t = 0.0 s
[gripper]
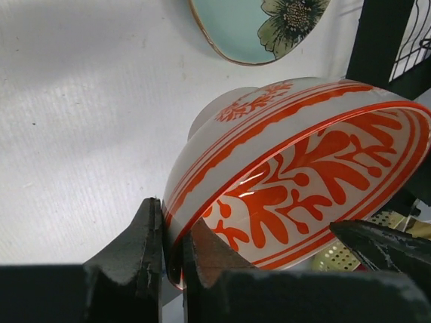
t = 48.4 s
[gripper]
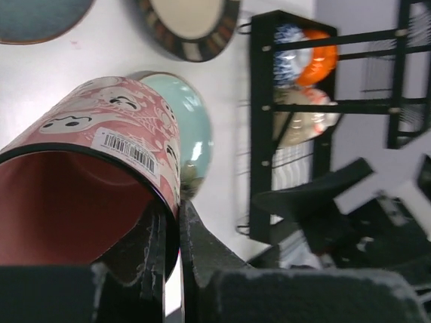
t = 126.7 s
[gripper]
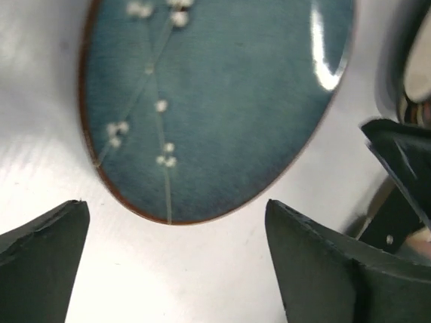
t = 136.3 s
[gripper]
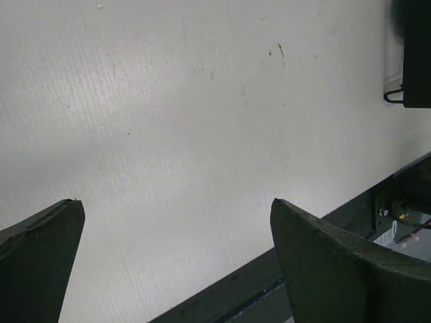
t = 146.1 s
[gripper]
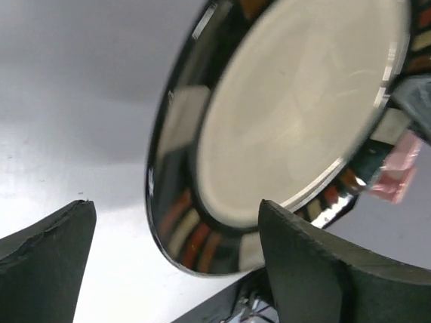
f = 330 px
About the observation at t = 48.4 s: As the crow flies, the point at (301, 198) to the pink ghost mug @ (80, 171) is 241 millimeters.
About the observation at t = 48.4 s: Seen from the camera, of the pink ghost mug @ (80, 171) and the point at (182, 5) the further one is the point at (182, 5).
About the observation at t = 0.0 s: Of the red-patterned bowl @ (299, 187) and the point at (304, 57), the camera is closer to the red-patterned bowl @ (299, 187).
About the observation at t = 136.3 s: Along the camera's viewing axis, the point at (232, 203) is 376 millimeters out.
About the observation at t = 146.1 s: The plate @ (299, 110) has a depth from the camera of 211 millimeters.
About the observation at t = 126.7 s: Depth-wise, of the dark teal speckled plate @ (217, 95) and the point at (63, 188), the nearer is the point at (63, 188).
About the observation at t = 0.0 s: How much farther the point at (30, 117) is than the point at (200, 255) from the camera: 131 millimeters.
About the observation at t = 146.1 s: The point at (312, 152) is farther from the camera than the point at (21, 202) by 52 millimeters.
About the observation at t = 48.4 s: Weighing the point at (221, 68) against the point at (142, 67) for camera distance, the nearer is the point at (142, 67).
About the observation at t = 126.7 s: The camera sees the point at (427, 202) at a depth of 254 millimeters.
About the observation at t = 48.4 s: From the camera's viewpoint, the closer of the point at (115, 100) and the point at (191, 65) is the point at (115, 100).
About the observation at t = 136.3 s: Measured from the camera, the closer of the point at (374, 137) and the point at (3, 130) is the point at (3, 130).
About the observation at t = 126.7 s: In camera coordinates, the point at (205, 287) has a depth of 347 millimeters.
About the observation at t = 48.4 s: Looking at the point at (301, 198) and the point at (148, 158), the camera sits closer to the point at (148, 158).
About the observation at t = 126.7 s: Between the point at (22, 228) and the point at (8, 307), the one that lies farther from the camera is the point at (22, 228).
